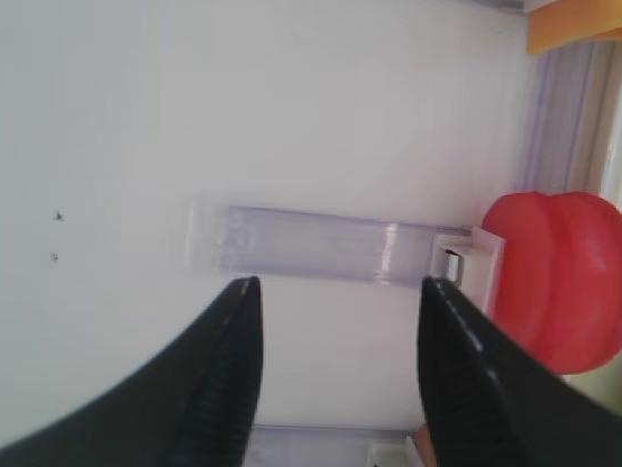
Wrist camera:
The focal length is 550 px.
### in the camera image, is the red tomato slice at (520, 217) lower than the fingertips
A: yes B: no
B: no

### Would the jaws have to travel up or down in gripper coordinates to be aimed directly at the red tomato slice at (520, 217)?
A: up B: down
B: down

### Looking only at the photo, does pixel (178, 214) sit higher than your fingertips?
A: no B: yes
B: yes

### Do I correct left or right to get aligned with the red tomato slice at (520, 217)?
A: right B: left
A: right

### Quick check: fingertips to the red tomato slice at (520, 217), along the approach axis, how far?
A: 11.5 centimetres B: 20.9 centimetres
A: 11.5 centimetres

